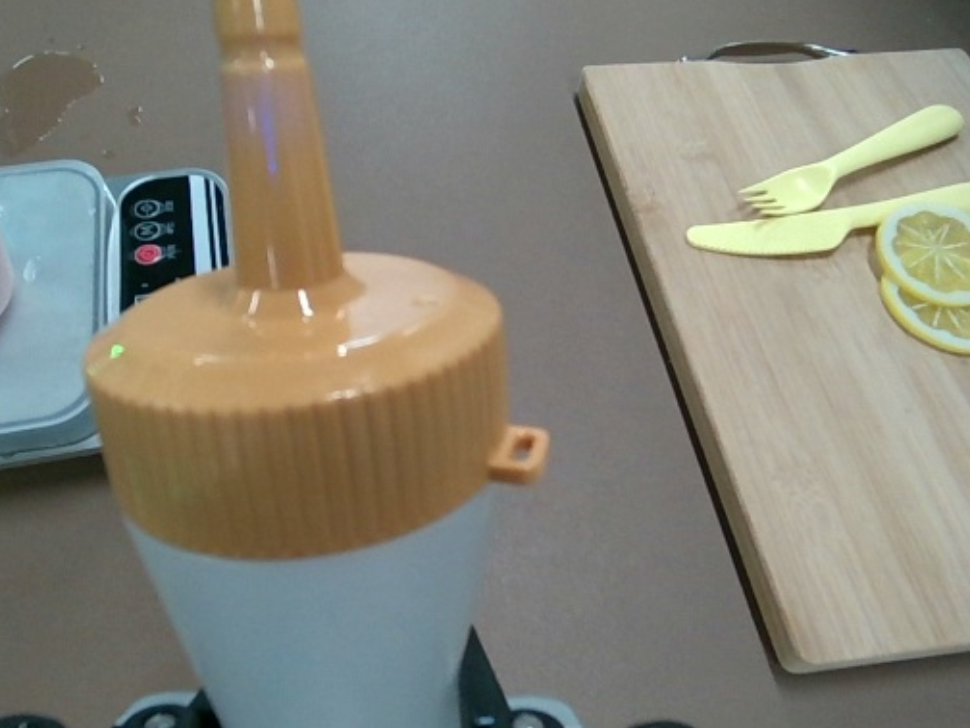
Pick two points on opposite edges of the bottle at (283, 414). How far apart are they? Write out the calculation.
Real size ≈ 4.7 cm
Endpoints: (110, 475), (502, 338)
Size in the image = sqrt((502 - 110)^2 + (475 - 338)^2) = 415 px
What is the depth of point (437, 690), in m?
0.109
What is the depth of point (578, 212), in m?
0.388
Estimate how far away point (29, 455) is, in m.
0.284
